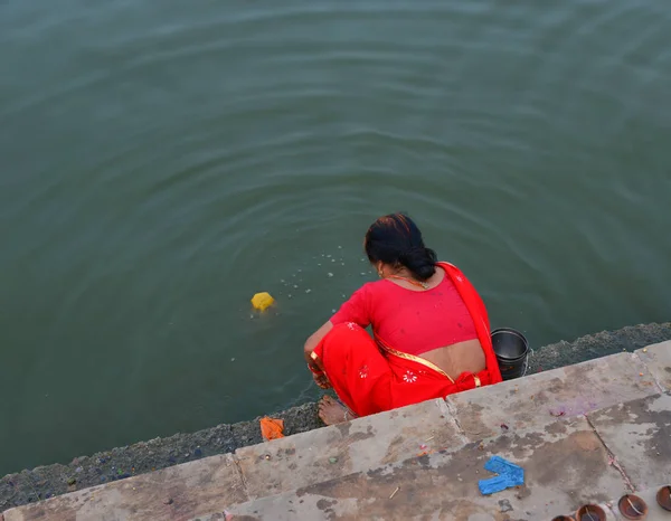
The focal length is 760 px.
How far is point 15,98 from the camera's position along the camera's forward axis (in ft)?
23.5

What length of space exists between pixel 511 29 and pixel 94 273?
4.84m

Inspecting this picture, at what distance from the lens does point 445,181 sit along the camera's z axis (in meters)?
6.27

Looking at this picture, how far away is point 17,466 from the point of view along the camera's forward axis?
4539 mm

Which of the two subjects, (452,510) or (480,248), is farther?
(480,248)

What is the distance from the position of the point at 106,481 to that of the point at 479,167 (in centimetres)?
395

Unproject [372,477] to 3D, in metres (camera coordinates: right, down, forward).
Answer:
(0.15, 0.88, 3.05)

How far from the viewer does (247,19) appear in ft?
26.1

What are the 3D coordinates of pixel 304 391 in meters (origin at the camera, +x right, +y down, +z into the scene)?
(-0.20, 0.84, 4.84)

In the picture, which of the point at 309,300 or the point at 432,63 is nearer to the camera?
the point at 309,300

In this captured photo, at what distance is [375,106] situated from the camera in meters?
6.97

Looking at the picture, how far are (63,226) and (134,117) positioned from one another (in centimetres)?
144

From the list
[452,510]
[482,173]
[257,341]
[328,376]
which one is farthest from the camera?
[482,173]

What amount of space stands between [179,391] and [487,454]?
2411mm

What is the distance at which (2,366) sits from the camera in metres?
5.05

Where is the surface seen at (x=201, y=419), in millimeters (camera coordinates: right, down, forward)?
(-838, 999, 4734)

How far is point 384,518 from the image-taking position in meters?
2.90

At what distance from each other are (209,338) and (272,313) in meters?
0.48

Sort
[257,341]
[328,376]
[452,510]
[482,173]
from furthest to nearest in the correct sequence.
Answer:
[482,173], [257,341], [328,376], [452,510]

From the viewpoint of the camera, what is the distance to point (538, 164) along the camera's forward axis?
21.1ft

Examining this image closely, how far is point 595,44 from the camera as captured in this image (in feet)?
25.0

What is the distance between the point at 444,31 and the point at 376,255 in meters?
4.77
